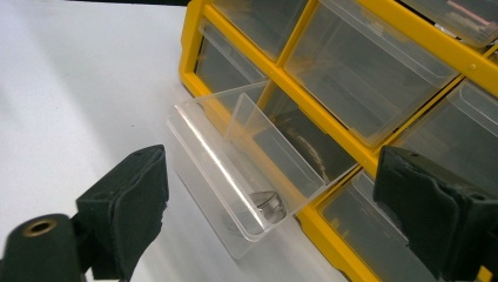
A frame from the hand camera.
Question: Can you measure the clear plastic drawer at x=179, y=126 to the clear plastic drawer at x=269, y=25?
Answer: 13.6 cm

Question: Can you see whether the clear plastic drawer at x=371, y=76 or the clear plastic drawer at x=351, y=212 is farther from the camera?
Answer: The clear plastic drawer at x=351, y=212

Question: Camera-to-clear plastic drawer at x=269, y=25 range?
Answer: 24.5 cm

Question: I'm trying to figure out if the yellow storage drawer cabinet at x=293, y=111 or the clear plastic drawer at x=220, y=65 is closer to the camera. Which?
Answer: The yellow storage drawer cabinet

